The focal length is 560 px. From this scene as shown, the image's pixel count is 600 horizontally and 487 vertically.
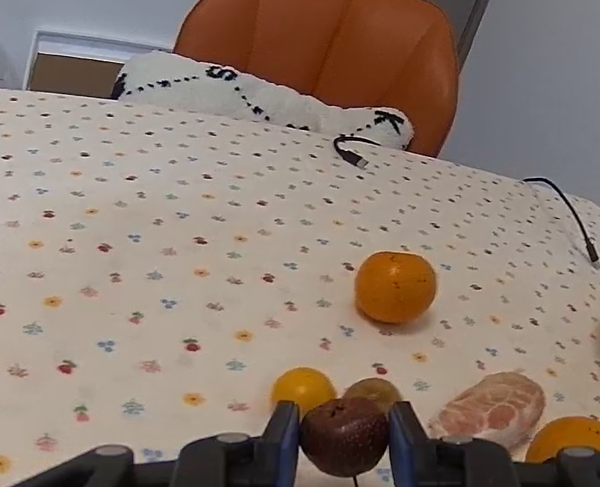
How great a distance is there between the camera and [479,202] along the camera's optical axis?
20.15 inches

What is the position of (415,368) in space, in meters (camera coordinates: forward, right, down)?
(0.265, 0.056, 0.061)

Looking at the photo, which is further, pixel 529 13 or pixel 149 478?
pixel 529 13

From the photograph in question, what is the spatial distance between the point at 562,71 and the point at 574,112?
13.8cm

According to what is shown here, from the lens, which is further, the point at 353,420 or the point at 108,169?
the point at 108,169

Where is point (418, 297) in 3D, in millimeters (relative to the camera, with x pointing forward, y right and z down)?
(277, 60, 27)

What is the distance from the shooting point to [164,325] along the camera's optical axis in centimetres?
24.3

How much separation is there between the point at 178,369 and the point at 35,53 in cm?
155.0

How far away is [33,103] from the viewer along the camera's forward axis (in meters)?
0.42

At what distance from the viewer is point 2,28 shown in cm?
141.5

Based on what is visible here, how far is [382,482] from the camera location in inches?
7.79

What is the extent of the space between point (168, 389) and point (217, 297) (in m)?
0.07

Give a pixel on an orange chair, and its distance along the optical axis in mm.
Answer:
(332,46), 934 mm

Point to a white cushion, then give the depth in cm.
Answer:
(264, 95), 85.0 cm

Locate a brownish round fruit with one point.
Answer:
(373, 390)

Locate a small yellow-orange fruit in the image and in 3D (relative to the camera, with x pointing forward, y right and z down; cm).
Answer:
(303, 388), at (20.4, 0.1, 5.4)

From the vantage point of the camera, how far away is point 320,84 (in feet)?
3.13

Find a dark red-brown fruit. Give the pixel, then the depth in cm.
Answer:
(343,435), 13.9 cm

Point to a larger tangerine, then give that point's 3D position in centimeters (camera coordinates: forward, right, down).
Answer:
[395, 285], at (27.3, 4.7, 2.1)

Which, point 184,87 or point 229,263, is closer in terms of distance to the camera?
point 229,263

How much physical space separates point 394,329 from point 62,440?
0.18 m

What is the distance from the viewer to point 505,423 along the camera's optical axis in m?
0.21

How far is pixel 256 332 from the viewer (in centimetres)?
25.6
